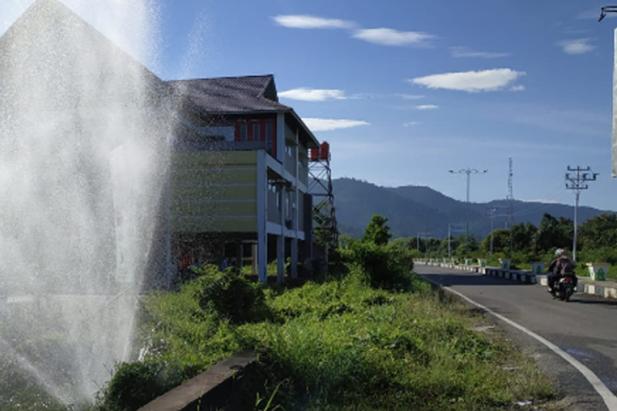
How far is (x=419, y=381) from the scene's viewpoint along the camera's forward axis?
681 centimetres

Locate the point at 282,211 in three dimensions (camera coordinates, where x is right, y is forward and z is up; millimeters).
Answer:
(-1105, 30683, -249)

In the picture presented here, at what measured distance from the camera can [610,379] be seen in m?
7.26

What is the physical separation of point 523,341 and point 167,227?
49.4ft

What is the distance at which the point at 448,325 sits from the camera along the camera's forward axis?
1124 centimetres

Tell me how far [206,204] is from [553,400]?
64.8 ft

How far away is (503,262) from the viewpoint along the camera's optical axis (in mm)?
47963

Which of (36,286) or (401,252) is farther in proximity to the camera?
(401,252)

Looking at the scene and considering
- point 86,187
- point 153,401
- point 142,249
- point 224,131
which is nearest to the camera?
point 153,401

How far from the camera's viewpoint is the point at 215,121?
98.6ft

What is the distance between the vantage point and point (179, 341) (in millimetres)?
8182

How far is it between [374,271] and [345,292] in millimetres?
2418

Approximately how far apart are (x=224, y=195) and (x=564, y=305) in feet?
39.8

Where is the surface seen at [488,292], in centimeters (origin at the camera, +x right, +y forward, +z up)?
(618, 2448, -297)

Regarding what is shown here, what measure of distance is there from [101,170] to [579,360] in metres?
8.77

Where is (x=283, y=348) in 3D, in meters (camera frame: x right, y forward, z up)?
(-0.24, 6.92, -1.40)

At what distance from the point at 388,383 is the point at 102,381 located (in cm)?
270

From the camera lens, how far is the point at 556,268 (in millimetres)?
20023

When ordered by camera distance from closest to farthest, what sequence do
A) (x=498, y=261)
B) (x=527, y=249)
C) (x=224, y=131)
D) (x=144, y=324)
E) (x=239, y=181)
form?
(x=144, y=324)
(x=239, y=181)
(x=224, y=131)
(x=498, y=261)
(x=527, y=249)

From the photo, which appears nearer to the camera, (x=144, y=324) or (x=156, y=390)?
(x=156, y=390)

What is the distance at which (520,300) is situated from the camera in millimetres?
19874

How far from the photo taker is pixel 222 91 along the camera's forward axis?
3252 cm
